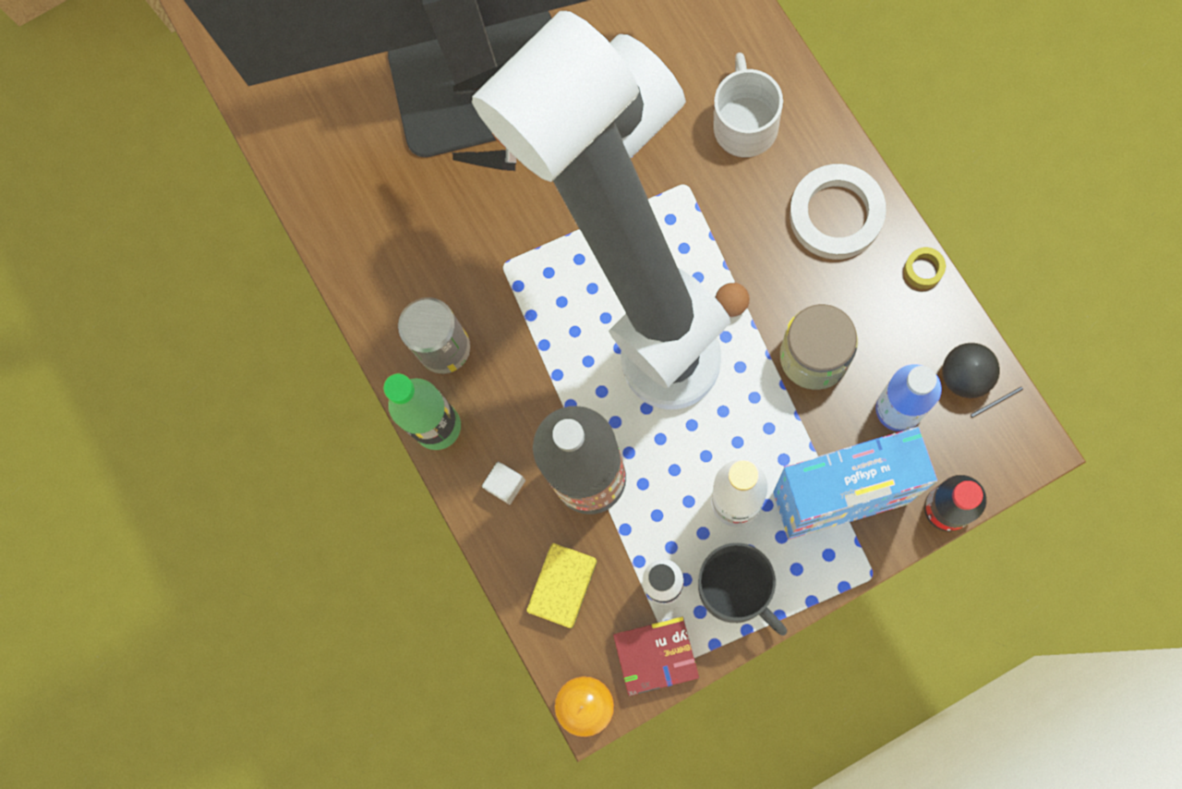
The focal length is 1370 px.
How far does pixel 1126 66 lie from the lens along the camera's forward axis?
8.605 feet

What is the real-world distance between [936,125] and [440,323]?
55.42 inches

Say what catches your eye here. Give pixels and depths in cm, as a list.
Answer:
- ball (733, 298): 164.7 cm

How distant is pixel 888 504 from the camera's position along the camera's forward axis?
5.084 ft

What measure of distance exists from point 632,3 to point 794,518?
728 millimetres

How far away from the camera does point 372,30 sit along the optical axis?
1573 millimetres

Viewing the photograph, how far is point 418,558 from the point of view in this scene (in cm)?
253.0

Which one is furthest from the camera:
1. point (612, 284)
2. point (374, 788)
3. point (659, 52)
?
point (374, 788)

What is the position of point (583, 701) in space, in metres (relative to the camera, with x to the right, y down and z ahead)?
(-0.009, 0.347, 1.546)

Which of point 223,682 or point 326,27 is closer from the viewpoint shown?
point 326,27

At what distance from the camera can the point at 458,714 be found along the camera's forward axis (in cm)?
246.8

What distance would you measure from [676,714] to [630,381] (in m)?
0.995

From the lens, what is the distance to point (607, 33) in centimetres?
177.4

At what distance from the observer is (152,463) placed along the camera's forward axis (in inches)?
102.50

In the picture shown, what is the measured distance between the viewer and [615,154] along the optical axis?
1.163 metres

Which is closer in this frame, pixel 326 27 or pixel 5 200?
pixel 326 27

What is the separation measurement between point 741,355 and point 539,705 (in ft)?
3.385

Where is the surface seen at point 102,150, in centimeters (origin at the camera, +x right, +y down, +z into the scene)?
(-98.0, -49.0, 274.1)
